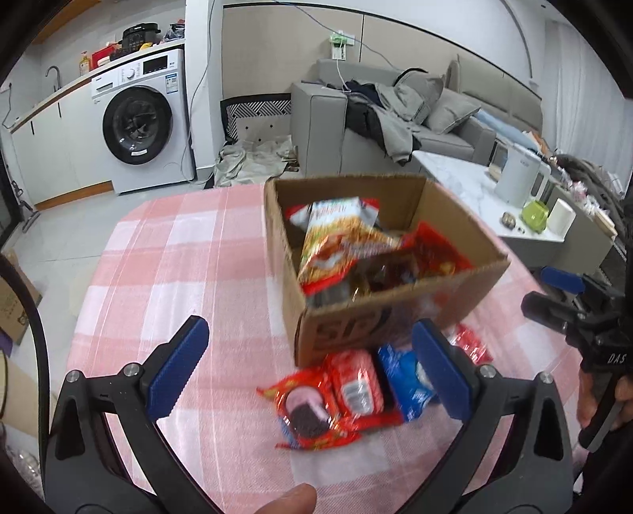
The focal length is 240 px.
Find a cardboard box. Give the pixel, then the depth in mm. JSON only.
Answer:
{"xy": [356, 328], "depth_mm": 176}

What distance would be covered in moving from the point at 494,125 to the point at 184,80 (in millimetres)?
2686

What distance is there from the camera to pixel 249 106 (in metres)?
1.834

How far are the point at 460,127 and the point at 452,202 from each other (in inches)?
82.82

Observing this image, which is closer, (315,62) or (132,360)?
(132,360)

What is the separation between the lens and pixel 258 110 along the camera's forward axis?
187.6cm

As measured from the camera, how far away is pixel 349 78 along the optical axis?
168.5 centimetres

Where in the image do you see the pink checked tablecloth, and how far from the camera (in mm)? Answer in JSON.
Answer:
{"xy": [178, 257], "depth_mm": 324}

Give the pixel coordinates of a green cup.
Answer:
(534, 215)

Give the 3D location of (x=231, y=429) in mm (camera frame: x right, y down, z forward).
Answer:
(-71, 165, 169)

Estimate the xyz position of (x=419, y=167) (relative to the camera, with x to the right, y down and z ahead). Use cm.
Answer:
(49.8, -36.5, 98.4)

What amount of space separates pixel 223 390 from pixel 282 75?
7.301 feet

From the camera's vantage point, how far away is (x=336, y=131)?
1.239 m

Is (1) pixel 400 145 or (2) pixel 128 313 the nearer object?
(2) pixel 128 313

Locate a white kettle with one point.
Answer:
(518, 182)

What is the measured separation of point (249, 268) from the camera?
319 mm

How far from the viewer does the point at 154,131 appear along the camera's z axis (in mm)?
1207

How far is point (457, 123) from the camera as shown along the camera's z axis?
5.250 feet

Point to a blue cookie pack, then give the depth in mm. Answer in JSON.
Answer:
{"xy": [407, 379], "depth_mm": 166}

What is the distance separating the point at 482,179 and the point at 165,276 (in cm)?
130.9

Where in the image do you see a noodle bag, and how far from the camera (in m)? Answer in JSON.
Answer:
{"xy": [336, 237], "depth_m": 0.177}

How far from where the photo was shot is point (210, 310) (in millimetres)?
264

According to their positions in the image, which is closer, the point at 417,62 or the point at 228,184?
the point at 228,184
